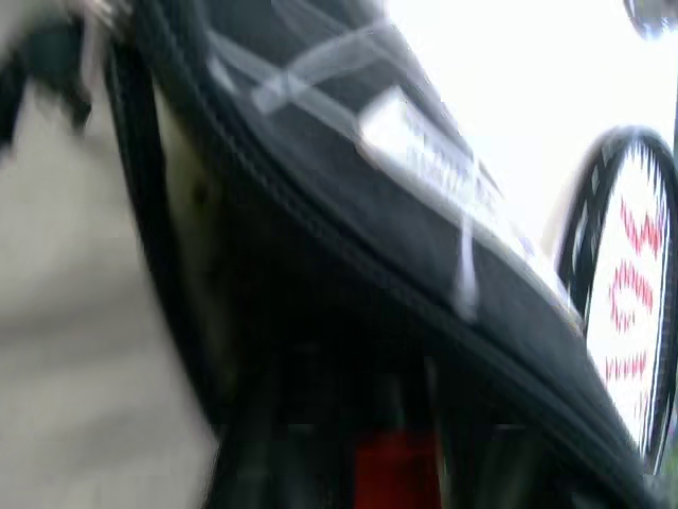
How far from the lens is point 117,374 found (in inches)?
4.60

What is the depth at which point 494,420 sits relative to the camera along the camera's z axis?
6.5 centimetres

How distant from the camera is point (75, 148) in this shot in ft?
0.345

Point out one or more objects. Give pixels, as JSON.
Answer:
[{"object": "red marker", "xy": [392, 475]}]

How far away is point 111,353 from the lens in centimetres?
11.6

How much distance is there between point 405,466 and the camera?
0.253 feet

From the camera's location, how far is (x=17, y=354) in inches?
4.09

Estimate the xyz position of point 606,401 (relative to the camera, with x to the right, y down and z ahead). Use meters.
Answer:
(0.049, 0.026, 0.074)

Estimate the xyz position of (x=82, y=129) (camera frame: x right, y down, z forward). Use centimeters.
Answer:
(-6.3, -3.1, 10.4)

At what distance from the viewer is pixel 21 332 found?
104 mm

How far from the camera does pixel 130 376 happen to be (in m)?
0.119

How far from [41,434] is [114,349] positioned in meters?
0.027
